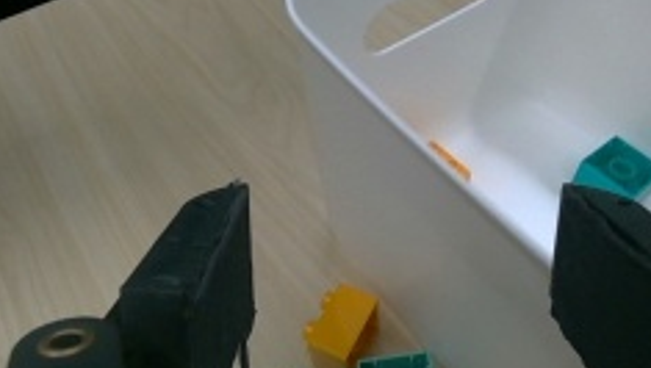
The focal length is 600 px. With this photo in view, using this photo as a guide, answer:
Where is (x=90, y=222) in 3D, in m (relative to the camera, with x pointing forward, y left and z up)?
(0.340, 0.131, -0.022)

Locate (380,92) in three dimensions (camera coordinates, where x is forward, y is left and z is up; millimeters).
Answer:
(293, -27, 44)

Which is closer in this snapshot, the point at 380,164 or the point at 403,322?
the point at 380,164

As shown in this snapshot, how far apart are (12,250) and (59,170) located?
0.057 meters

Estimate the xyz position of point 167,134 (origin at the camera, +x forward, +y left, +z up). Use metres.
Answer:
(0.378, 0.097, 0.031)

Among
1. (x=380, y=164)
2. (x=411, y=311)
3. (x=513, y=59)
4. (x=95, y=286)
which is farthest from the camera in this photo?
(x=513, y=59)

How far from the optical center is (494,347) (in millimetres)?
196

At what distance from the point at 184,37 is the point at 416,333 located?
27.9 centimetres

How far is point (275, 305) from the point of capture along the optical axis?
0.299 m

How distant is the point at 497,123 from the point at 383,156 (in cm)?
18.5

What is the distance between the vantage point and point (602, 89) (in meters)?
0.324

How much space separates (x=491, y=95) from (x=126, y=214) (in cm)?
22.1

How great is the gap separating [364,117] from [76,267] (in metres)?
0.210

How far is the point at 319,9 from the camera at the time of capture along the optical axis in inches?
9.11

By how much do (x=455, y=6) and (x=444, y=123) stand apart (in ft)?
0.437

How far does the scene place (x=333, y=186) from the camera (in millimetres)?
261

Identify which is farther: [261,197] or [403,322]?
[261,197]

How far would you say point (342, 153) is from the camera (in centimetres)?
22.3

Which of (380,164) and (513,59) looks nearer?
(380,164)

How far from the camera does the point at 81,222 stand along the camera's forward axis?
0.341 metres

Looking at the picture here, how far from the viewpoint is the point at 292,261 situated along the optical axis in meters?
0.313

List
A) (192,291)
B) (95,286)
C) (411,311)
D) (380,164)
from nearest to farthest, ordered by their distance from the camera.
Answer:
(192,291) → (380,164) → (411,311) → (95,286)

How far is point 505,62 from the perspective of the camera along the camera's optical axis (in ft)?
1.112
